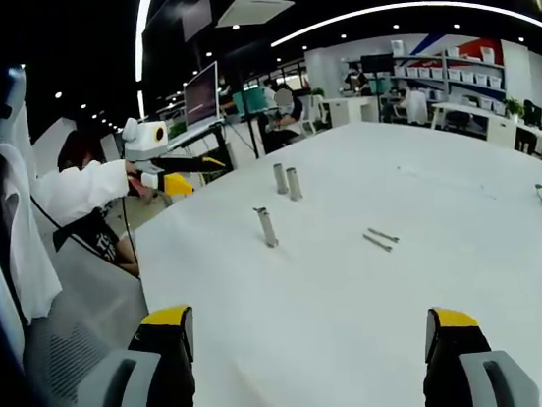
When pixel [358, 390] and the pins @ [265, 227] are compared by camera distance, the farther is the pins @ [265, 227].
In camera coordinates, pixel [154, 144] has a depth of 30.9 cm.
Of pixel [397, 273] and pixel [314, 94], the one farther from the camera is pixel [314, 94].
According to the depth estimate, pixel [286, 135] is 248.2 cm from the camera.
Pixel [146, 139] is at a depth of 29.0 cm.
